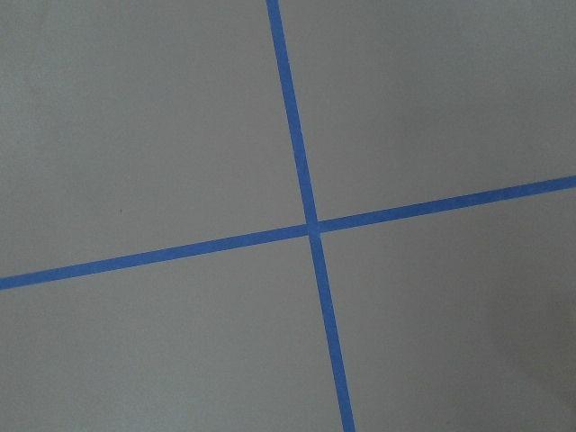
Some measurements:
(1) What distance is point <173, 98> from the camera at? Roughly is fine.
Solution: 35 cm
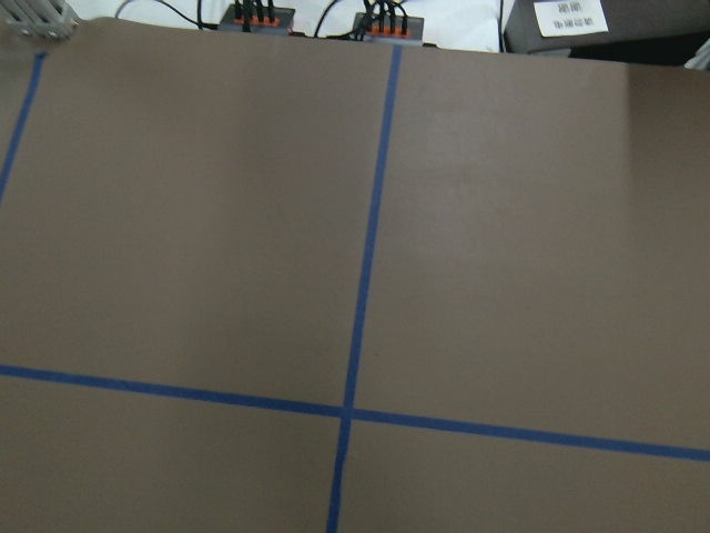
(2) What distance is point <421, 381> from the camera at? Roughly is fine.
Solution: 48 cm
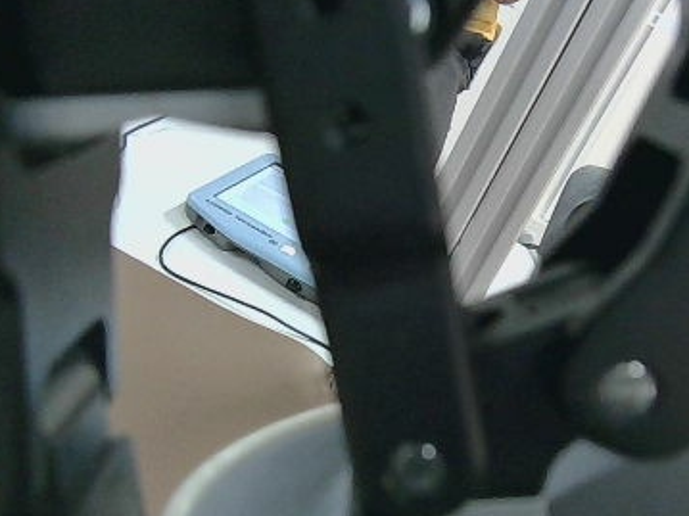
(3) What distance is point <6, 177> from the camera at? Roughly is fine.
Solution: 9 cm
